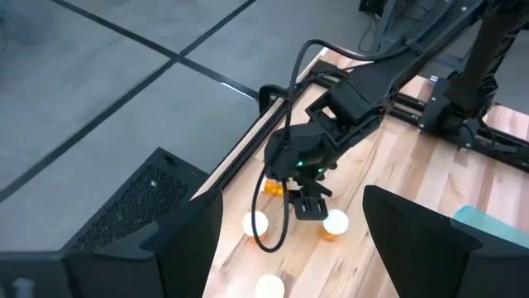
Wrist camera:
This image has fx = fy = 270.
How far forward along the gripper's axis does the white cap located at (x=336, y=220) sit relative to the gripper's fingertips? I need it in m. The white cap located at (x=336, y=220) is 0.309 m ahead.
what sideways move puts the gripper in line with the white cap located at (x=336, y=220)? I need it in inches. I'd say 4.4 in to the right.
